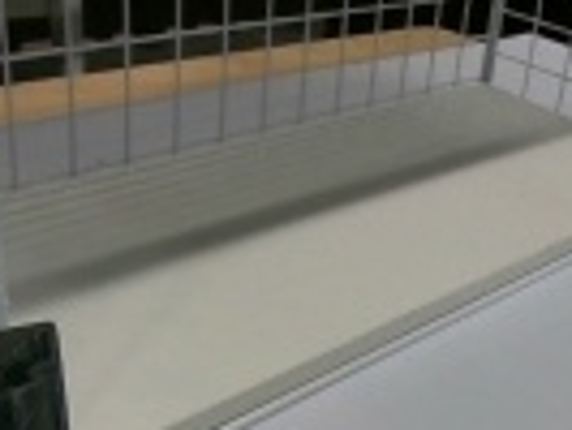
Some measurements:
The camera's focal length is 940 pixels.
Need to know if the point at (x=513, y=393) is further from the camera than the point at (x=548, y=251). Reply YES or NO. NO.
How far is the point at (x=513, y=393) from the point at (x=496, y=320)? 0.048 meters.
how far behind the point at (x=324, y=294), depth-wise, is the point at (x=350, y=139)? 0.134 meters.
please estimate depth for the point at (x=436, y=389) 0.317 meters.
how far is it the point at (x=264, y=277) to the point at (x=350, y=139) 0.147 meters.
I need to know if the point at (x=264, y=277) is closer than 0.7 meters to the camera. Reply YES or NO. YES.
